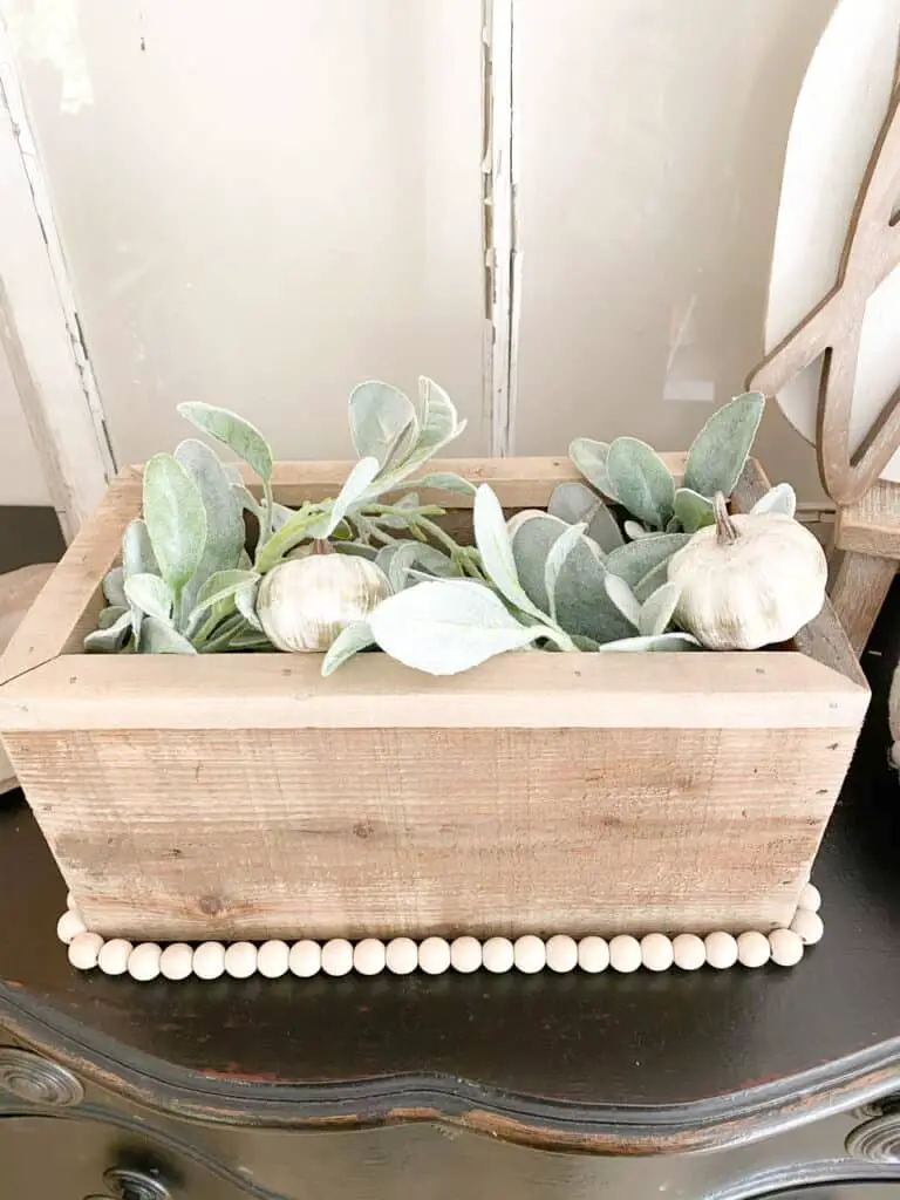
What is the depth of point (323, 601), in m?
0.365
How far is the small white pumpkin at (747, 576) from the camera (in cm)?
35.6
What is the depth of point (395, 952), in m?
0.414
